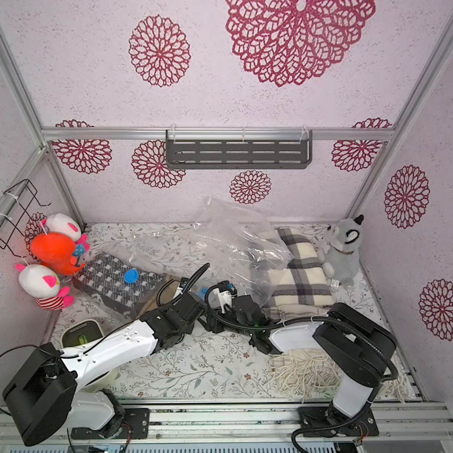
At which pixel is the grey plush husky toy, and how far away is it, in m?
(336, 260), 0.987 m
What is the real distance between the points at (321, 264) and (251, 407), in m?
0.564
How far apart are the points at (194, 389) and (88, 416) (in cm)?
32.9
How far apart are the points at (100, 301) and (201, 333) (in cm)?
35.5
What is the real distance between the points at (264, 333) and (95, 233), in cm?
84.4
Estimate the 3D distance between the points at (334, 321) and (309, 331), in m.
0.052
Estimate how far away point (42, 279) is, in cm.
79.9
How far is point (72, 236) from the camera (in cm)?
98.4
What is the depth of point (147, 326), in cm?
57.9
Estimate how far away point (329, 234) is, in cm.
98.9
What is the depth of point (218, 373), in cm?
84.3
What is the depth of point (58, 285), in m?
0.838
